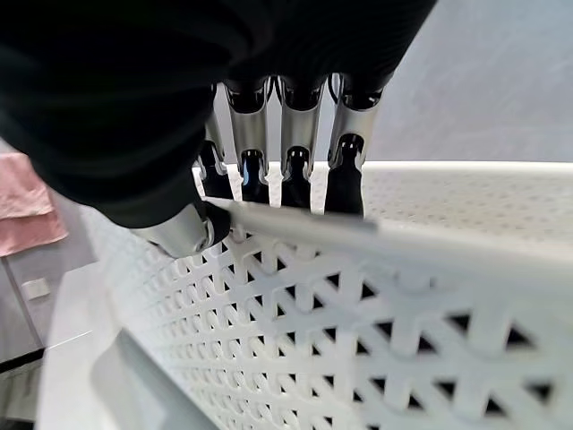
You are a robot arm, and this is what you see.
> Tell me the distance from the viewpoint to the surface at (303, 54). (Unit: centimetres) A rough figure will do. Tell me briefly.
The surface at (303, 54) sits 7 centimetres from the camera.
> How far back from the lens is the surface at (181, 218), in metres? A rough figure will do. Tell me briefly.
The estimated depth of the surface at (181, 218) from the camera is 0.08 metres.
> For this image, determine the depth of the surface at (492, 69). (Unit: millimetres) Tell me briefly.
Looking through the camera, the surface at (492, 69) is about 420 millimetres away.
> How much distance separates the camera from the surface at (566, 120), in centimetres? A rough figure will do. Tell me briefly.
Along the camera's viewing axis, the surface at (566, 120) is 37 centimetres out.
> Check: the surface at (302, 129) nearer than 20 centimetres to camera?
Yes.
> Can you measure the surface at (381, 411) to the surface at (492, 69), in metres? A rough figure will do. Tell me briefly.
Going straight from the surface at (381, 411) to the surface at (492, 69) covers 0.53 metres.
